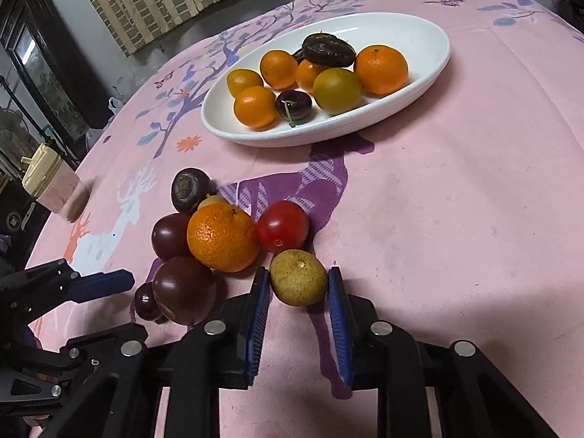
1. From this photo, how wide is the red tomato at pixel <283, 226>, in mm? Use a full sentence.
The red tomato at pixel <283, 226> measures 27 mm across.
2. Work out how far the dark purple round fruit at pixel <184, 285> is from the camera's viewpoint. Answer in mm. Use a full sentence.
Relative to the camera, the dark purple round fruit at pixel <184, 285> sits at a depth of 136 mm.
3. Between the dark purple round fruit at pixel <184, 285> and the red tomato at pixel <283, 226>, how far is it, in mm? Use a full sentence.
distance from the red tomato at pixel <283, 226> to the dark purple round fruit at pixel <184, 285> is roughly 62 mm
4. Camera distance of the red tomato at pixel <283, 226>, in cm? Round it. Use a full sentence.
The estimated depth of the red tomato at pixel <283, 226> from the camera is 15 cm.
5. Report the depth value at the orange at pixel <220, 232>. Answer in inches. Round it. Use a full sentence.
Along the camera's viewing axis, the orange at pixel <220, 232> is 6 in out.
